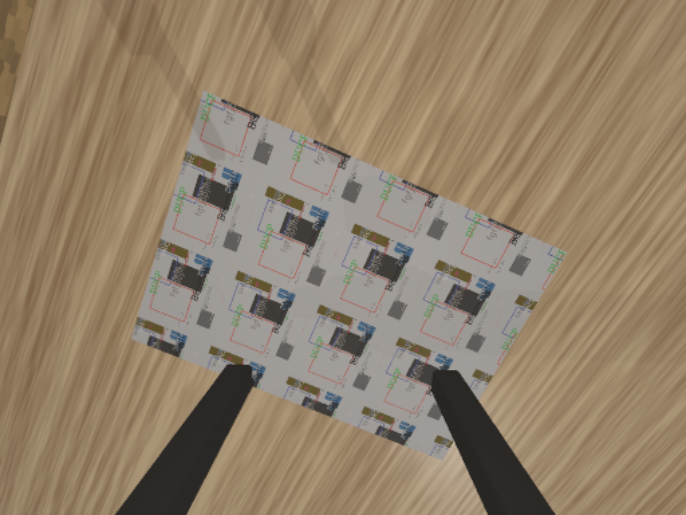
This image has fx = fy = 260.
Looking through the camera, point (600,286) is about 20.2 centimeters away.
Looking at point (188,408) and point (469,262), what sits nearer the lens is point (469,262).
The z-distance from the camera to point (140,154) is 19.2 centimeters.
